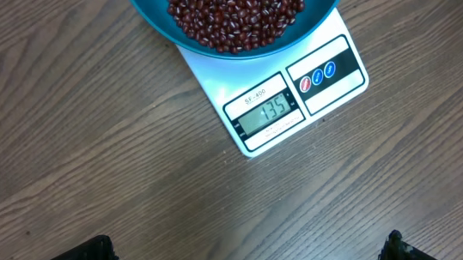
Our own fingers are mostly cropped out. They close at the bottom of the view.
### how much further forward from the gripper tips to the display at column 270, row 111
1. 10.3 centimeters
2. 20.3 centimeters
2

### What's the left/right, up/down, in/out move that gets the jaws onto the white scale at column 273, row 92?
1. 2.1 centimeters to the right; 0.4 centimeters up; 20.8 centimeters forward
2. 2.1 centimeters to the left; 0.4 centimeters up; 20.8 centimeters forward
1

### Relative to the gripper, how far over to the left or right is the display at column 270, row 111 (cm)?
1.8 centimeters to the right

